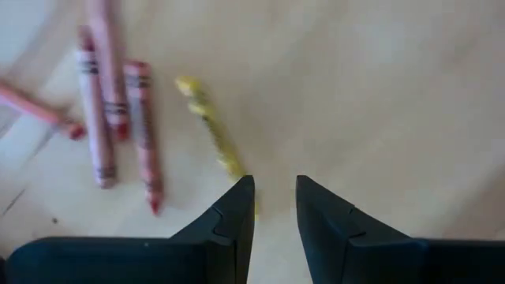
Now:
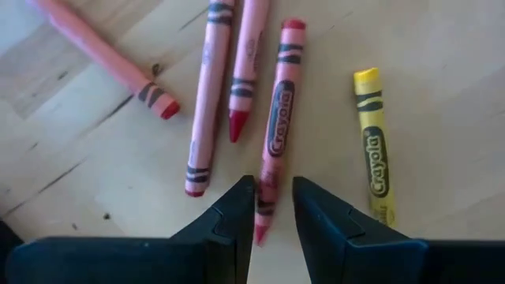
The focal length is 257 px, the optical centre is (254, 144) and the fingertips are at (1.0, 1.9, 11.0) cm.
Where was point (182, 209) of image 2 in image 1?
[101, 201]
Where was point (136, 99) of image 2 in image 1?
[55, 131]
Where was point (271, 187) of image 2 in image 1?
[150, 170]
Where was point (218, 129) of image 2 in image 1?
[111, 139]
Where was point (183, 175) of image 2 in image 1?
[94, 175]
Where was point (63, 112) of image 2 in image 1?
[9, 151]
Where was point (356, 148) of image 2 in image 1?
[200, 132]
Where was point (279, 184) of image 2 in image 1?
[159, 168]
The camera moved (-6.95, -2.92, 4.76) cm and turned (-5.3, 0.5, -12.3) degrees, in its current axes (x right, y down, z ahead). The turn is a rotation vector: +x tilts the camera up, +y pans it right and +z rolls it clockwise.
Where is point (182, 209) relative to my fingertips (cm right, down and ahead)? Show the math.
Same point in image 1: (101, 201)
Lens distortion: small
With the camera's turn undone = (101, 201) rotated by (5.3, -0.5, 12.3) degrees = (93, 143)
Disparity in x = 93 − 182 = -89 px
Pixels from centre = 93 − 254 = -161 px
Depth = (focal length × move right − pixels from centre × move ahead) ÷ disparity = (257 × (-6.95) − (-161) × 4.76) ÷ (-89) = (-1786.15 − (-766.36)) ÷ (-89) = -1019.79 ÷ (-89) = 11.5 cm
Right of the camera = (x − centre x) × depth ÷ focal length = (182 − 254) × 11.5 ÷ 257 = -3.2 cm
Down from the camera = (y − centre y) × depth ÷ focal length = (209 − 144) × 11.5 ÷ 257 = 2.9 cm
From the fingertips = (right, down, depth) − fingertips = (-3.2, 2.9, 11.5) − (1.0, 1.9, 11.0) = (-4.2, 1.0, 0.5) cm
If I closed now, would that point be between the fingertips? maybe
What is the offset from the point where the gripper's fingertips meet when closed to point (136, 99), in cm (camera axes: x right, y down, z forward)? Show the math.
Same point in image 1: (55, 131)
Lens distortion: small
With the camera's turn undone = (55, 131) rotated by (5.3, -0.5, 12.3) degrees = (58, 63)
Disparity in x = 58 − 136 = -78 px
Pixels from centre = 58 − 254 = -196 px
Depth = (focal length × move right − pixels from centre × move ahead) ÷ disparity = (257 × (-6.95) − (-196) × 4.76) ÷ (-78) = (-1786.15 − (-932.96)) ÷ (-78) = -853.19 ÷ (-78) = 10.9 cm
Right of the camera = (x − centre x) × depth ÷ focal length = (136 − 254) × 10.9 ÷ 257 = -5.0 cm
Down from the camera = (y − centre y) × depth ÷ focal length = (99 − 144) × 10.9 ÷ 257 = -1.9 cm
From the fingertips = (right, down, depth) − fingertips = (-5.0, -1.9, 10.9) − (1.0, 1.9, 11.0) = (-6.0, -3.8, -0.1) cm
If I closed now, would that point be between the fingertips? no
